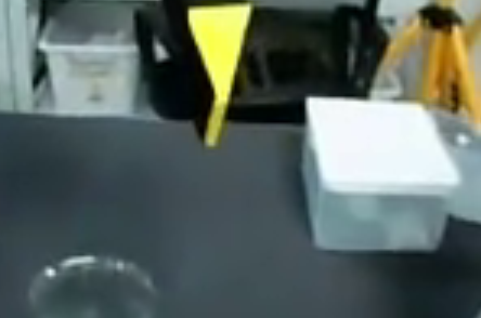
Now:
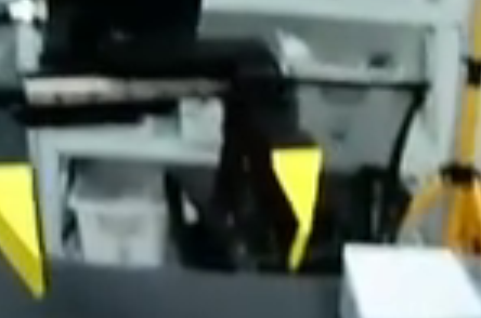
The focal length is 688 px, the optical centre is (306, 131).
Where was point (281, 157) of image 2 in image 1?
[197, 15]
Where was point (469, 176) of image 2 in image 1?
[449, 21]
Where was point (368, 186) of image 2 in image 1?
[345, 26]
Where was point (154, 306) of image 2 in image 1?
[100, 164]
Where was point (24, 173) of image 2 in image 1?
out of view
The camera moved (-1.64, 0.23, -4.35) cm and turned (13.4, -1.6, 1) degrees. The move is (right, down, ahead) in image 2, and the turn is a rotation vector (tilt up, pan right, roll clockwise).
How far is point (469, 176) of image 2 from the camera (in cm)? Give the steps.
Match in image 1: (449, 21)
Lens distortion: small
Without the rotation = (449, 21) rotated by (-13.4, 1.6, -1) degrees = (467, 180)
Parallax in y = 180 - 176 = 4 px, too small to triangulate
Depth ≈ 178.1 cm
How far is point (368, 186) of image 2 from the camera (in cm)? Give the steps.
Match in image 1: (345, 26)
Lens distortion: small
Without the rotation = (345, 26) rotated by (-13.4, 1.6, -1) degrees = (364, 187)
Parallax in x = 364 - 368 = -4 px, too small to triangulate
Depth ≈ 171.6 cm
